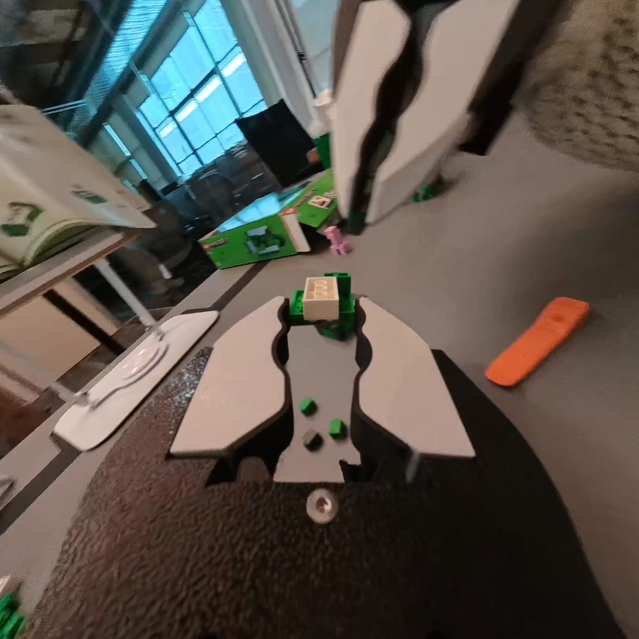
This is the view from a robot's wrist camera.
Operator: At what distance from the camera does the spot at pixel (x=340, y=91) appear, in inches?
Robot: ~5.1 inches.
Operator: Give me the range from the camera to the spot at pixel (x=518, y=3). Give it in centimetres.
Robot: ~9.6 centimetres.
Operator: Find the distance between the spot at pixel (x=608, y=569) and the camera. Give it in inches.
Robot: ~3.6 inches.
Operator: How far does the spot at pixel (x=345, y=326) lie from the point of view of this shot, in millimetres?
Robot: ~241 millimetres.
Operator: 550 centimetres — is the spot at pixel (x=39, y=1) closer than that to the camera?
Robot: Yep.
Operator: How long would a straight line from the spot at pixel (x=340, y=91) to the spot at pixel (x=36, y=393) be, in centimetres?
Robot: ~387.6 centimetres.
